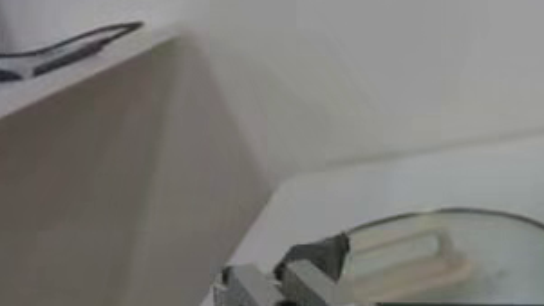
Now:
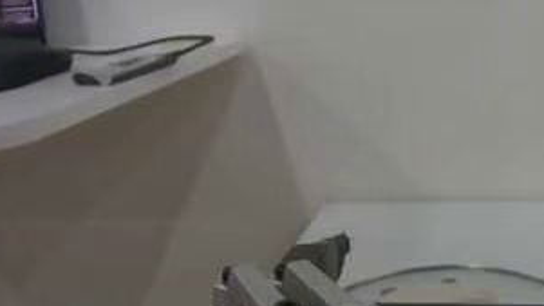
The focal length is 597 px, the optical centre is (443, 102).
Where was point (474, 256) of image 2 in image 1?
[433, 201]
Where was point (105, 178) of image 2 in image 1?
[60, 184]
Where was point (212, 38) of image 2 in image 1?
[142, 24]
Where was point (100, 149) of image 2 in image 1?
[49, 155]
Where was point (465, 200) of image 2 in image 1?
[424, 152]
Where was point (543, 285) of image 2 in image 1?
[501, 216]
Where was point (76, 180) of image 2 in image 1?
[31, 190]
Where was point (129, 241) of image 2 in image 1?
[95, 244]
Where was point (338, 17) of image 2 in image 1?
out of view
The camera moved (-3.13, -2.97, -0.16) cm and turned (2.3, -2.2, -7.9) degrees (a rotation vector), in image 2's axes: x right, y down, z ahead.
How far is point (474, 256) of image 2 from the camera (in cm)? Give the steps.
Match in image 1: (433, 201)
Lens distortion: small
With the camera's turn undone = (433, 201) rotated by (-2.3, 2.2, 7.9) degrees = (441, 225)
Parallax in x = 441 - 474 = -33 px
Pixels from centre = 441 - 443 = -2 px
Depth = (focal length * move right - pixels from centre * move ahead) / parallax = (597 * (-3.13) - (-2) * (-0.16)) / (-33) = (-1868.61 - 0.32) / (-33) = -1868.93 / (-33) = 56.6 cm
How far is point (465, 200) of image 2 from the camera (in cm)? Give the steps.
Match in image 1: (424, 152)
Lens distortion: small
With the camera's turn undone = (424, 152) rotated by (-2.3, 2.2, 7.9) degrees = (438, 175)
Parallax in x = 438 - 465 = -27 px
Pixels from centre = 438 - 443 = -5 px
Depth = (focal length * move right - pixels from centre * move ahead) / parallax = (597 * (-3.13) - (-5) * (-0.16)) / (-27) = (-1868.61 - 0.8) / (-27) = -1869.41 / (-27) = 69.2 cm
